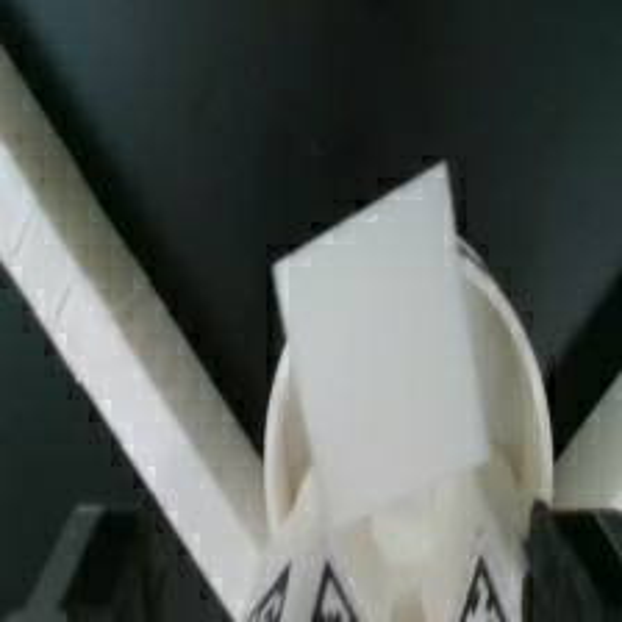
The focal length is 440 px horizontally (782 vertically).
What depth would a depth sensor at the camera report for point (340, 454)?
~9.2 cm

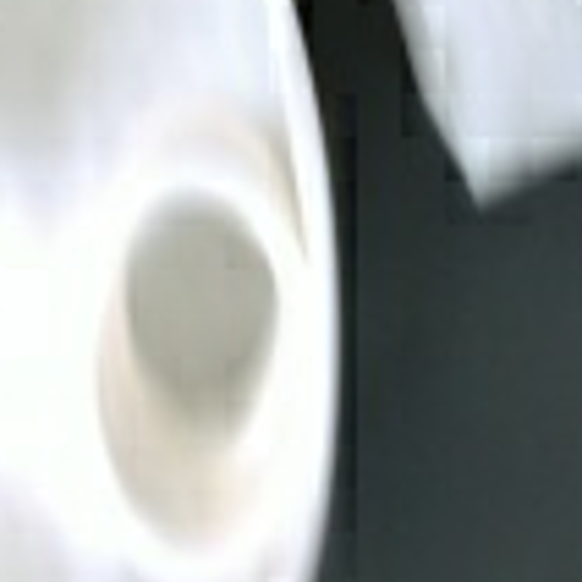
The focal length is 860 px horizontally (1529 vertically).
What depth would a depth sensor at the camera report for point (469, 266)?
~14.1 cm

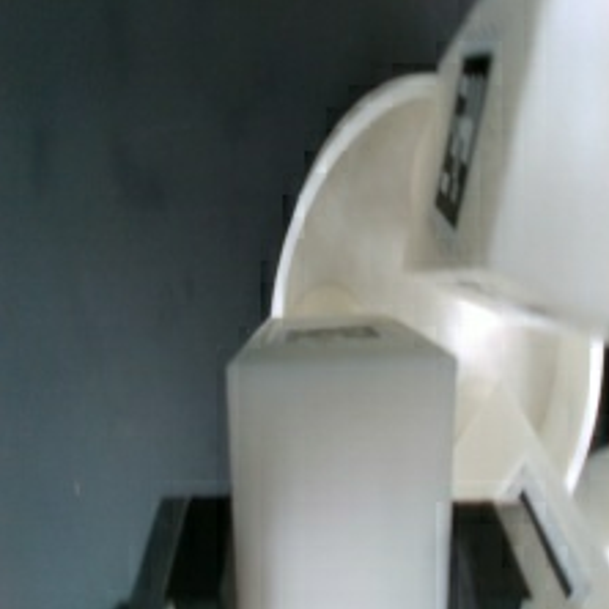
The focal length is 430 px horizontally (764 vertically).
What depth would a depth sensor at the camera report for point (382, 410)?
~7.2 cm

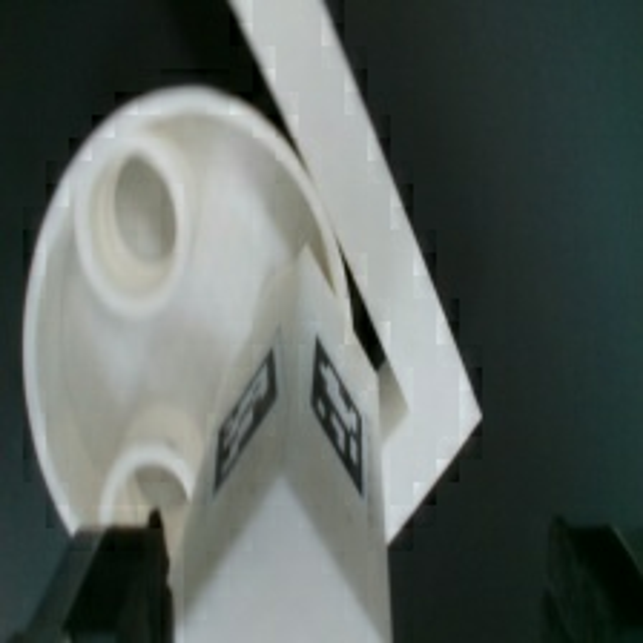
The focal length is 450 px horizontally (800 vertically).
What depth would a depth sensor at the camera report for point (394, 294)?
~15.1 cm

